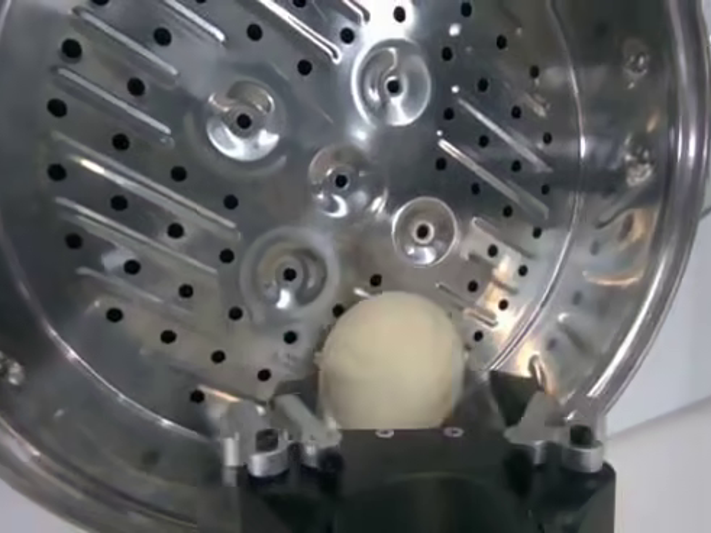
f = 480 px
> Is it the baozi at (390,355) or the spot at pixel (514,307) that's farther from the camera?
spot at pixel (514,307)
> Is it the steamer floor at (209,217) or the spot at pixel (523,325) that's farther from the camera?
spot at pixel (523,325)
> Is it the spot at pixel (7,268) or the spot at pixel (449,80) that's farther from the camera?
spot at pixel (449,80)
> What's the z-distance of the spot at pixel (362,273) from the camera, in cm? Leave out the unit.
24.7
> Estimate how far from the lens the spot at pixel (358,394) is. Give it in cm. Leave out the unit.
23.0
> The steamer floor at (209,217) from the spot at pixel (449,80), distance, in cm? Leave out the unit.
13.4
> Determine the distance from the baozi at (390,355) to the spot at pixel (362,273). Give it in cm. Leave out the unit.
4.5
